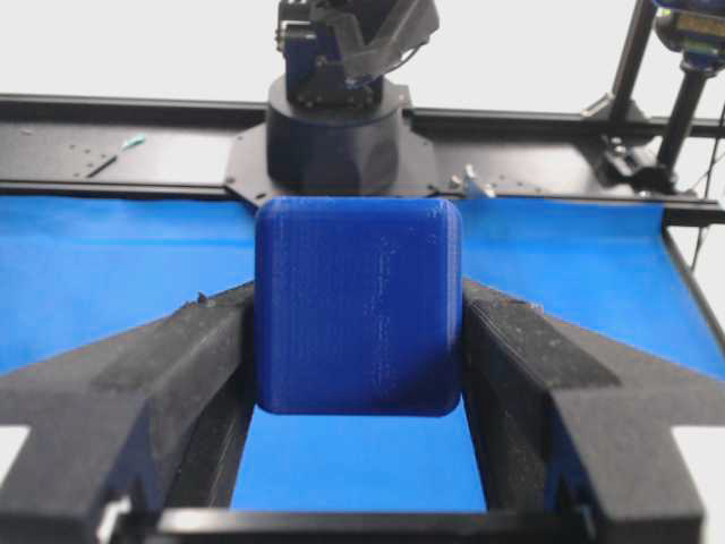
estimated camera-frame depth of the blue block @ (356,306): 0.135 m
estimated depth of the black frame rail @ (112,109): 0.780 m
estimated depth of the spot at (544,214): 0.652 m
